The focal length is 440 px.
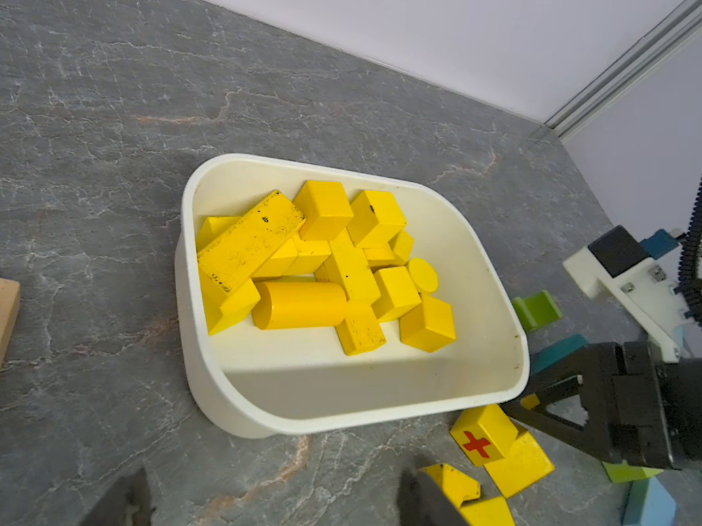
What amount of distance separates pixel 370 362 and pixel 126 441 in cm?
18.0

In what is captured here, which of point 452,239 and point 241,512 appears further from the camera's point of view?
point 452,239

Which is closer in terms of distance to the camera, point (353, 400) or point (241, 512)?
point (241, 512)

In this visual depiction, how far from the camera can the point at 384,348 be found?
0.354 meters

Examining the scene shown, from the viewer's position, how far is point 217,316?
0.255 m

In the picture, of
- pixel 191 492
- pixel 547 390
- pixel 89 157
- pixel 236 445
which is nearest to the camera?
pixel 191 492

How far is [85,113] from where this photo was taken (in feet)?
0.979

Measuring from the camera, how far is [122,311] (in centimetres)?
24.8

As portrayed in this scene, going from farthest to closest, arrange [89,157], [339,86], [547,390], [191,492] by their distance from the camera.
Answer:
[339,86]
[547,390]
[89,157]
[191,492]

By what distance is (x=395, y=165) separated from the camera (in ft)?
1.651

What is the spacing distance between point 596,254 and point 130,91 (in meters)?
0.369

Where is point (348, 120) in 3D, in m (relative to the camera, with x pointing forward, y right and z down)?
(0.496, -0.006, -0.148)

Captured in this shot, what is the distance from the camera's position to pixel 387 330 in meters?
0.364

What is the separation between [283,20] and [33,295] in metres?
0.434

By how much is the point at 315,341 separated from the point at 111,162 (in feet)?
0.627

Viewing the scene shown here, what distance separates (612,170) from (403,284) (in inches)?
23.34

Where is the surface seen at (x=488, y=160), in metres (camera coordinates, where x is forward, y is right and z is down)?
(0.636, 0.176, -0.129)

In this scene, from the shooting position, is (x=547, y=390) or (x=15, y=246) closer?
(x=15, y=246)

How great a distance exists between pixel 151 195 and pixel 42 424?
160 millimetres

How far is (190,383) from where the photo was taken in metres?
0.242

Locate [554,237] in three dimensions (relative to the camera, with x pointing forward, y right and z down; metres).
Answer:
(0.623, 0.250, -0.032)

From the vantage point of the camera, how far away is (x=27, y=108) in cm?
27.1

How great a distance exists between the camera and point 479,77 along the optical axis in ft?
2.377
